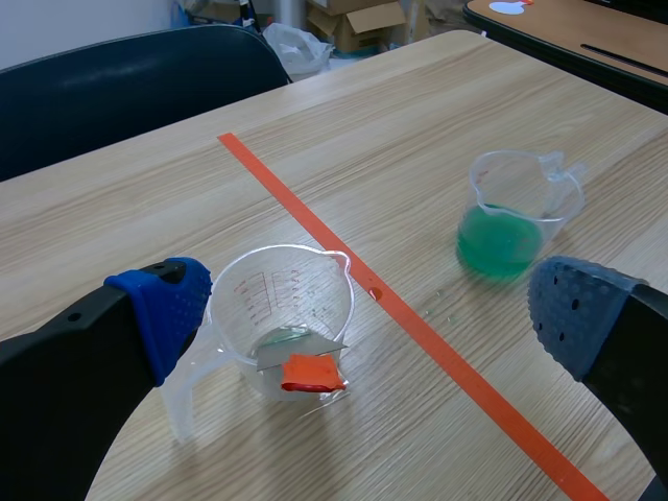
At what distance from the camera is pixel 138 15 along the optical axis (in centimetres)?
144.1

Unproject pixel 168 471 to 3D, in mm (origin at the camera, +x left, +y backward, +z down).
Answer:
(112, -271, 142)

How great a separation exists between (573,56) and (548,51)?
0.048 meters

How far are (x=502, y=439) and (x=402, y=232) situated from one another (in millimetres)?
210

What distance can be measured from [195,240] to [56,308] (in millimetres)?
130

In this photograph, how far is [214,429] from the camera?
0.289 m

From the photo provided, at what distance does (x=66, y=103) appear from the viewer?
49.3 cm

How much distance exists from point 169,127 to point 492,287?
437 mm

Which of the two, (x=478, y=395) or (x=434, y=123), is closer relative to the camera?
(x=478, y=395)

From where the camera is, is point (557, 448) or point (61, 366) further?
point (557, 448)

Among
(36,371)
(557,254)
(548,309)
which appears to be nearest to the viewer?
(36,371)

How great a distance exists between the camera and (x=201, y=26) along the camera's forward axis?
0.564 metres

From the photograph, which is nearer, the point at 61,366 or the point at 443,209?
the point at 61,366

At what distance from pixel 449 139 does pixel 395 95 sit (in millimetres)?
125

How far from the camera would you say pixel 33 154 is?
48.0 centimetres

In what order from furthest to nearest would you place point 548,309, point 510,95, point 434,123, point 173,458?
point 510,95 > point 434,123 > point 173,458 > point 548,309

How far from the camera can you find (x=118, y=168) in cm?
47.2

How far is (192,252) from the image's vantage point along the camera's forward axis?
39.5cm

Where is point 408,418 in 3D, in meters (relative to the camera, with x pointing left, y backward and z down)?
(-0.052, -0.298, 0.116)

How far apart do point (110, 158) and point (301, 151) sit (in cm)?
22.7

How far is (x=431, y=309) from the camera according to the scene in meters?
0.359

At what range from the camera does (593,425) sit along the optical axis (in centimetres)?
29.8

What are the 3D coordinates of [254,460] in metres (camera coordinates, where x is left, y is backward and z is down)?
(0.056, -0.276, 0.137)
